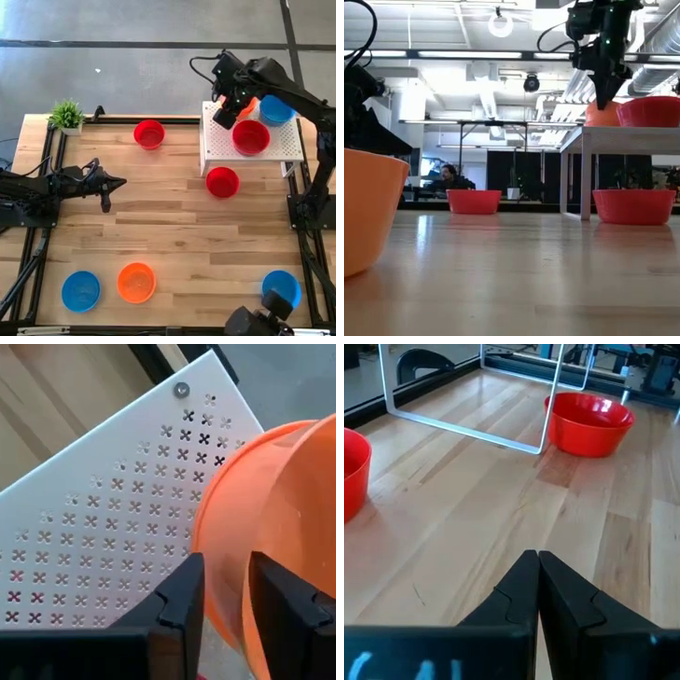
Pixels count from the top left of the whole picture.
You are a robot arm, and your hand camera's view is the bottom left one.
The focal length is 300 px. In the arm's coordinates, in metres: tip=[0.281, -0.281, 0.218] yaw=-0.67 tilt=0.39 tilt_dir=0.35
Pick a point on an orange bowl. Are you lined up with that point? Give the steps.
Orange bowl: pixel (317, 531)
Where the gripper would land: (229, 563)
Gap right in the picture ≈ 0.070 m
Gap up in the picture ≈ 0.006 m
Picture right, in the arm's axes = (cos(yaw), sin(yaw)) = (cos(-0.67), sin(-0.67)) = (0.784, -0.621)
Picture up, in the arm's axes = (-sin(yaw), cos(yaw)) = (0.621, 0.784)
Move = gap right × picture right + gap up × picture up = 0.070 × (0.784, -0.621) + 0.006 × (0.621, 0.784) = (0.059, -0.039) m
New position = tip + move = (0.281, -0.281) + (0.059, -0.039) = (0.340, -0.320) m
Length of the move = √(0.059² + (-0.039)²) = 0.071 m
Lined up (within 0.02 m)? 0.071 ≥ 0.02, so no
